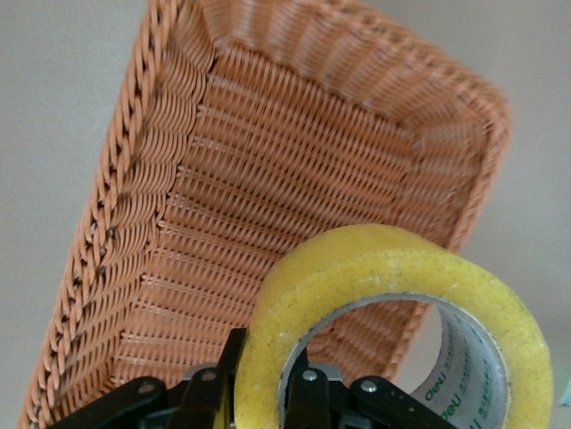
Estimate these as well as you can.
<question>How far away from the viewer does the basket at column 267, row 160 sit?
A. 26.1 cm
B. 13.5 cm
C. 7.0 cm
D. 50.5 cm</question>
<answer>A. 26.1 cm</answer>
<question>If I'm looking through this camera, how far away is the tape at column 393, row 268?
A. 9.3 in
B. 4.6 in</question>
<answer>B. 4.6 in</answer>
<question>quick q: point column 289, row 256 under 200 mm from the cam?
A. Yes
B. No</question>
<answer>A. Yes</answer>
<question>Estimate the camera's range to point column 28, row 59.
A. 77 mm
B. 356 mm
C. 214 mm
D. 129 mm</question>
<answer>C. 214 mm</answer>
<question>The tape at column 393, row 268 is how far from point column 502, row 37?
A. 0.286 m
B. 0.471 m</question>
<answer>A. 0.286 m</answer>
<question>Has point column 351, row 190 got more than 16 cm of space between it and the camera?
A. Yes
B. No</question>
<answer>A. Yes</answer>
